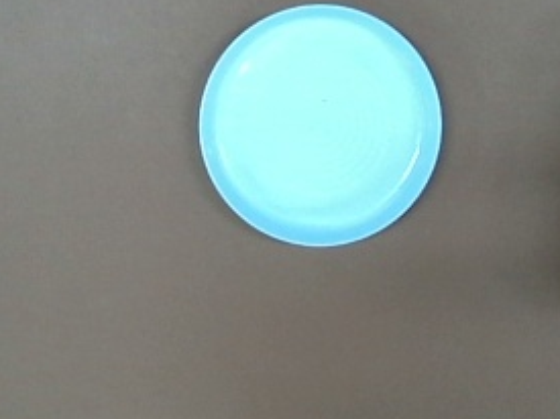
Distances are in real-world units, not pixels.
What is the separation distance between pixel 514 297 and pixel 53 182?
0.384 metres

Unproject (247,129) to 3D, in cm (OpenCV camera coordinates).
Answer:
(-2.5, -6.3, 61.6)

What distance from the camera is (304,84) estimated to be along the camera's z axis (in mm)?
609

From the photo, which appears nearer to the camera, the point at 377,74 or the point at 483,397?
the point at 377,74

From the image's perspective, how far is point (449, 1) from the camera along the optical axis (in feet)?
1.980

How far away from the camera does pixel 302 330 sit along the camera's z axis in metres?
0.651

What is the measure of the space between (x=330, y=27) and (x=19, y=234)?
11.79 inches

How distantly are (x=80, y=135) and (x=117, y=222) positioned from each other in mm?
76

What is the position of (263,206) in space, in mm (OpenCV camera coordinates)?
(-13, -3, 625)

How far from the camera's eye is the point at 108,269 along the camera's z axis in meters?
0.646

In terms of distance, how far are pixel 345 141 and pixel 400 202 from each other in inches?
2.53

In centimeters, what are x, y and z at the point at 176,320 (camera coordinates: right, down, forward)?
(-8.5, 9.1, 65.2)

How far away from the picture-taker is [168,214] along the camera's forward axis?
63.7 cm

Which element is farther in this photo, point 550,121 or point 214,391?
point 214,391

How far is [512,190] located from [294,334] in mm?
212

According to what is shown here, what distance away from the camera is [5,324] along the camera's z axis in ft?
2.151

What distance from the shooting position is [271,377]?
0.658 metres

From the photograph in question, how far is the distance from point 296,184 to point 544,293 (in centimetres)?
22.2

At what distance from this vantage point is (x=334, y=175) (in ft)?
2.037

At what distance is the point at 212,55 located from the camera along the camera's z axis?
0.615 meters
